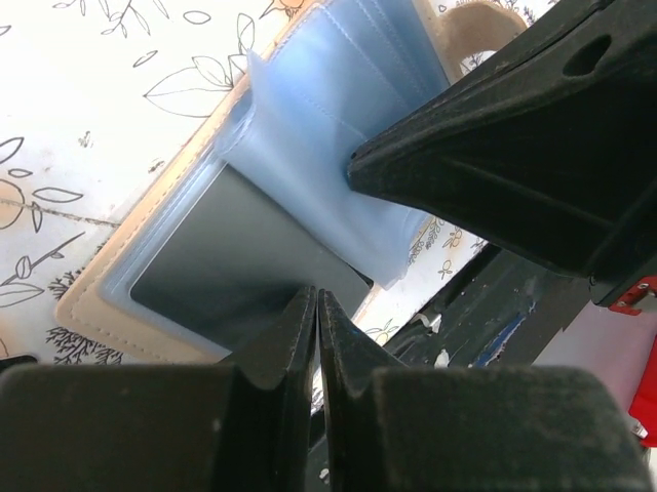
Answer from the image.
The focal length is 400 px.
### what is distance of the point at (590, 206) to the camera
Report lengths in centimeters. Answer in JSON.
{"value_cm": 10.3}

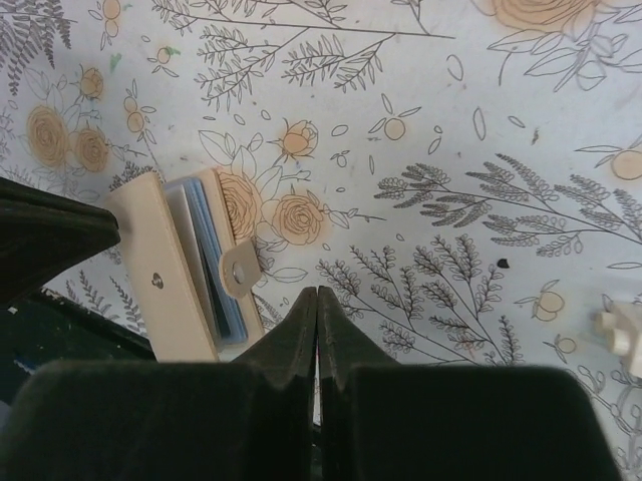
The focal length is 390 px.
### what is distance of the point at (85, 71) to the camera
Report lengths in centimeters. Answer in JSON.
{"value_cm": 23.2}

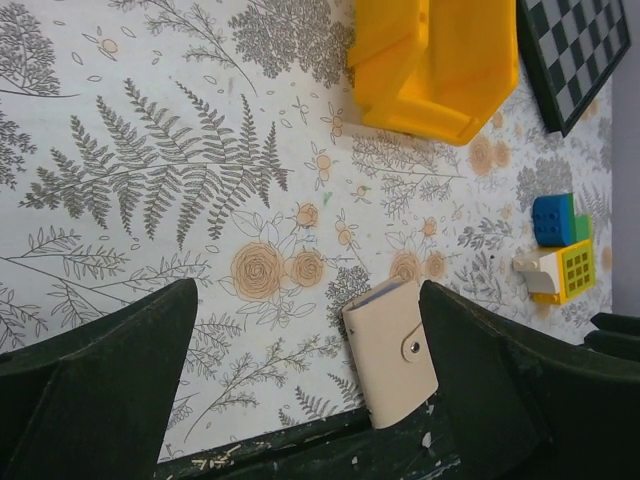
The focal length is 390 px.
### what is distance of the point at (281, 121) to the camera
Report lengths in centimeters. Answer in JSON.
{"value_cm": 28.1}

